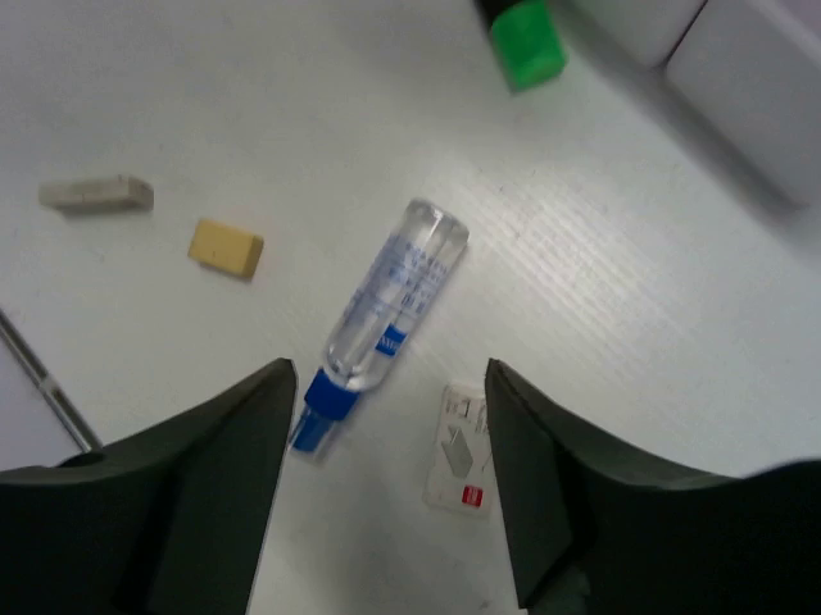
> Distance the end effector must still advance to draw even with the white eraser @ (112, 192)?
5.1 inches
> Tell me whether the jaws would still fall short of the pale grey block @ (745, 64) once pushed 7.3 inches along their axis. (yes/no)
No
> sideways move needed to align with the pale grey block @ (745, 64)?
5.2 inches to the right
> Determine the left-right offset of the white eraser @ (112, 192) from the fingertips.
5.9 inches to the left
